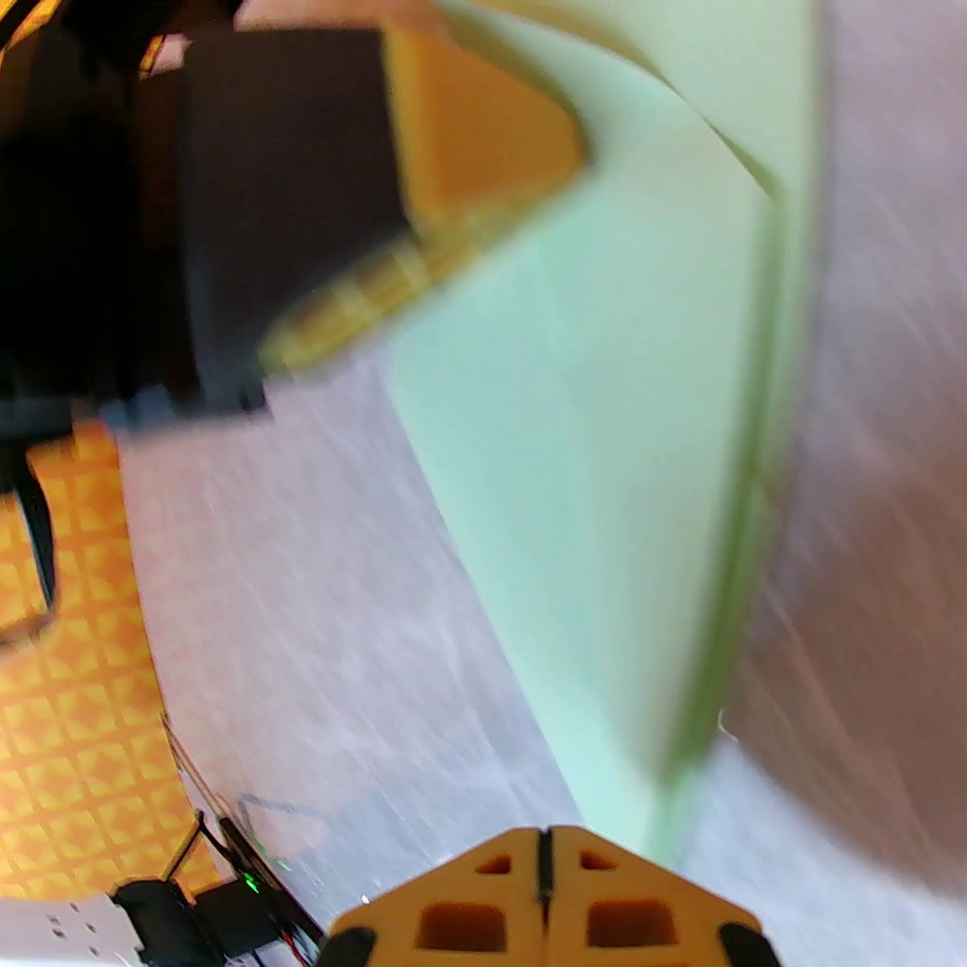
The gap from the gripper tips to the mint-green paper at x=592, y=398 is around 7.3 cm.
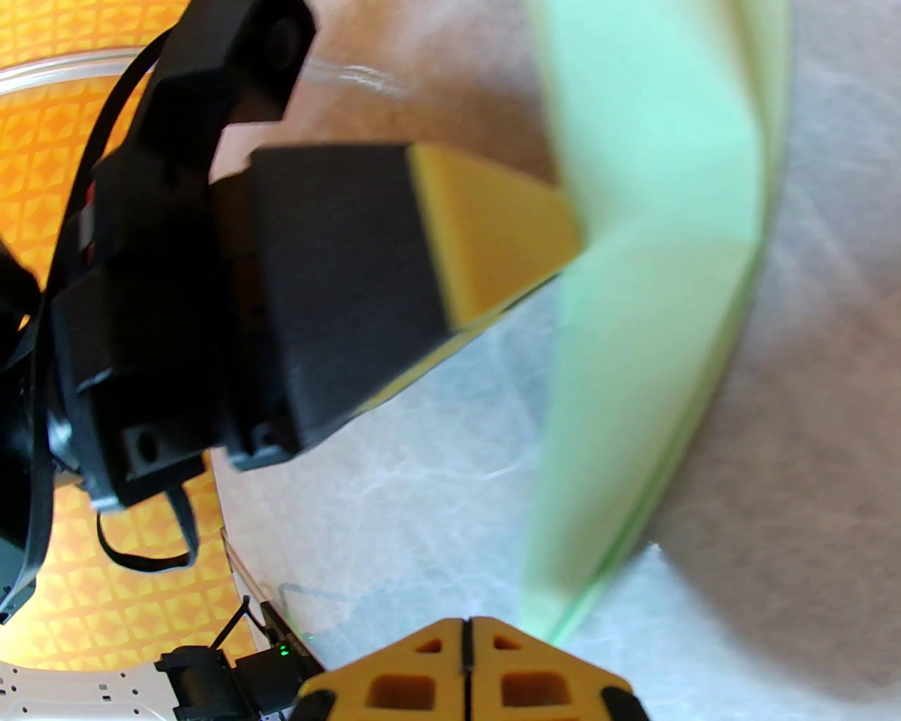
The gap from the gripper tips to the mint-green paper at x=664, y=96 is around 11.8 cm.
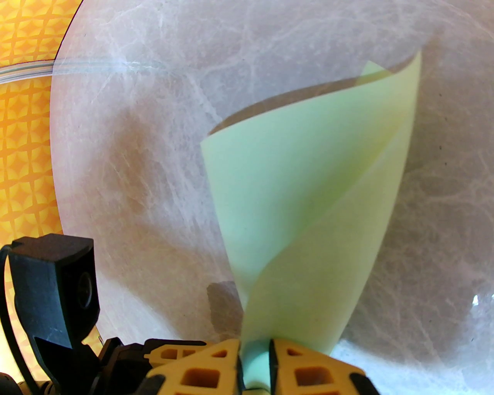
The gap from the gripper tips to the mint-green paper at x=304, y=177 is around 6.3 cm.
